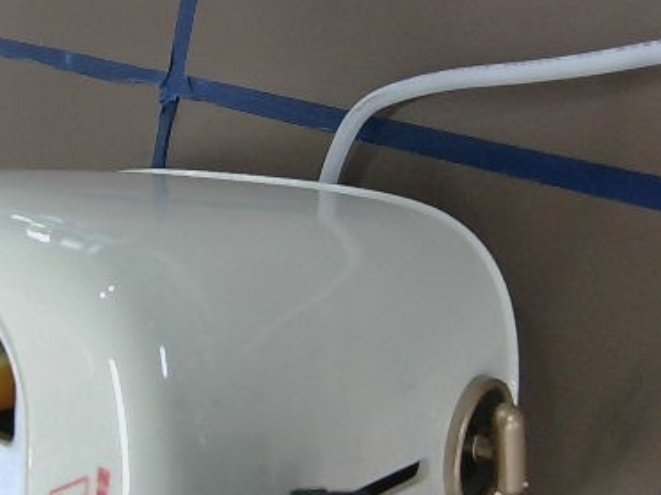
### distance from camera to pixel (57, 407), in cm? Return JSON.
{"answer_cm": 16.4}

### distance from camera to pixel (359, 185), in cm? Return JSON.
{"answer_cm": 30.9}

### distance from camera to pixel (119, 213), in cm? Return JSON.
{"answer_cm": 18.9}

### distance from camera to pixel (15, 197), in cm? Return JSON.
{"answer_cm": 19.8}

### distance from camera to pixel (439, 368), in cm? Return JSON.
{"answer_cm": 22.3}

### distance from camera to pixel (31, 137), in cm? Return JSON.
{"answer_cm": 42.7}

